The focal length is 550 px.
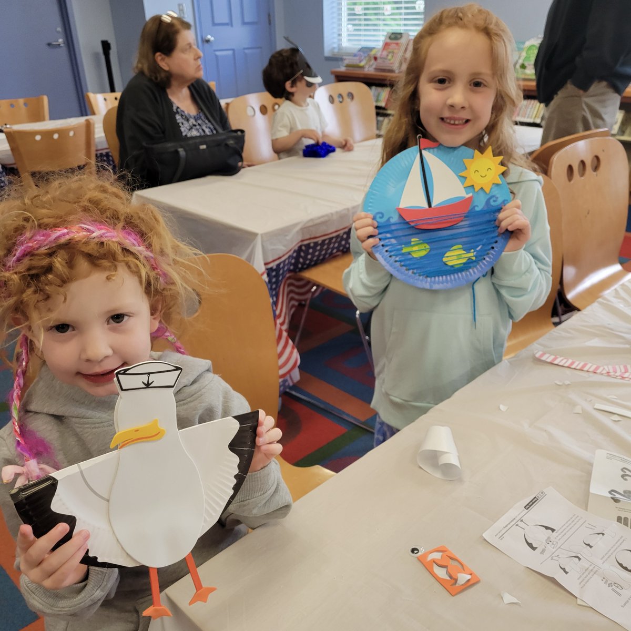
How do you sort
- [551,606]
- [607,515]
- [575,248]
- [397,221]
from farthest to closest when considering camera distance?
1. [575,248]
2. [397,221]
3. [607,515]
4. [551,606]

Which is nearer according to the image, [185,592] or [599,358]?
[185,592]

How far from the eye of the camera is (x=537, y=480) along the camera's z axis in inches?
29.4

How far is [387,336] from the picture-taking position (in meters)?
1.20

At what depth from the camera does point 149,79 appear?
7.61ft

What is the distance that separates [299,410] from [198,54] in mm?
1530

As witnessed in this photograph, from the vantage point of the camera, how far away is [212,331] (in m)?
1.05

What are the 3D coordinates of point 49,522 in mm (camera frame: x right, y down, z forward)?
(-252, 197, 518)

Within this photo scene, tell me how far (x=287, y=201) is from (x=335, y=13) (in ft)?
16.5

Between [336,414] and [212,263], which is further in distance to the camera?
[336,414]

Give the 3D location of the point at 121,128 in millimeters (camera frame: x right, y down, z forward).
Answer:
(-827, -800, 2328)

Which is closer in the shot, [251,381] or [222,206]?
[251,381]

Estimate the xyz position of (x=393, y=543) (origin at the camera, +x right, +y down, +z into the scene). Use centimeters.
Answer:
(9, 27, 66)

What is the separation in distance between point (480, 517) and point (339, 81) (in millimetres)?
5731

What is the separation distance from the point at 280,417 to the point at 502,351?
1.08 metres

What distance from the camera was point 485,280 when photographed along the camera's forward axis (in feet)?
3.59

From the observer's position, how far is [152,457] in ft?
1.80

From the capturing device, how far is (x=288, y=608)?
585mm

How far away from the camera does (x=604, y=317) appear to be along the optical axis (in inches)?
46.5

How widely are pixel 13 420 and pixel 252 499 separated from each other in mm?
310

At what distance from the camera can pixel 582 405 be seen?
0.90 m

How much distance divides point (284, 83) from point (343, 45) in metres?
3.86

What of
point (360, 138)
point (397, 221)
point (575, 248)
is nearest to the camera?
point (397, 221)
